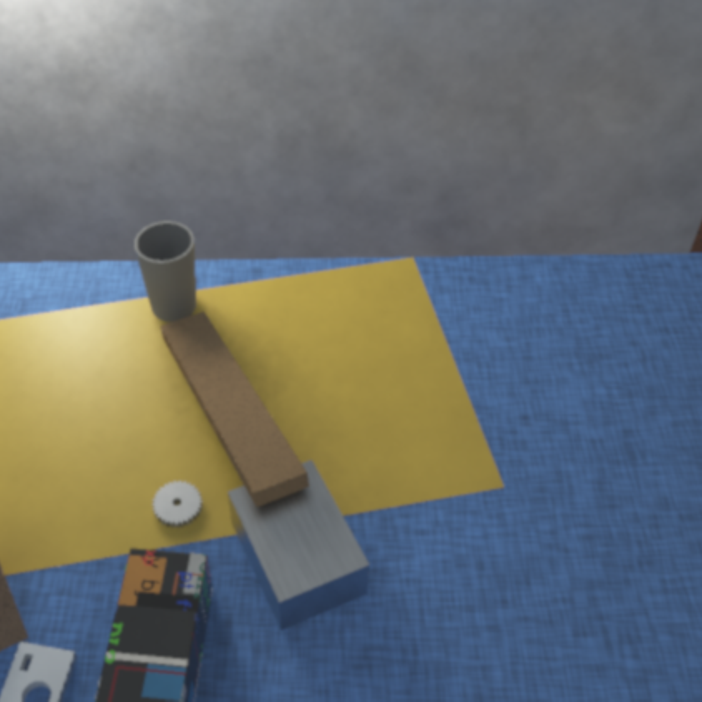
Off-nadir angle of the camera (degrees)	40 degrees
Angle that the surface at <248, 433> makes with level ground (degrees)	12 degrees
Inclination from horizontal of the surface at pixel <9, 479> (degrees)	0 degrees
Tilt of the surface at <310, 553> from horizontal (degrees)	0 degrees
